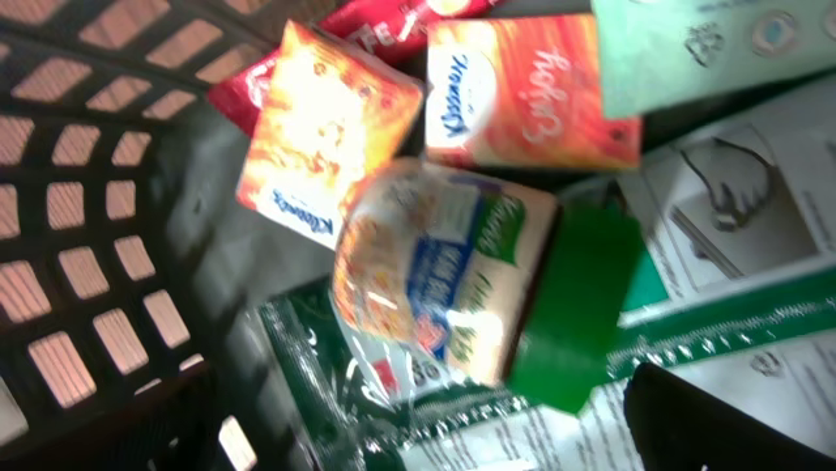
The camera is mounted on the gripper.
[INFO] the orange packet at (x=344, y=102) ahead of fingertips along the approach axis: 0.087 m
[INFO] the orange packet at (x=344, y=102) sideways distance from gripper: Left by 0.027 m
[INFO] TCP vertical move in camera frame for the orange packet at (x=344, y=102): Up
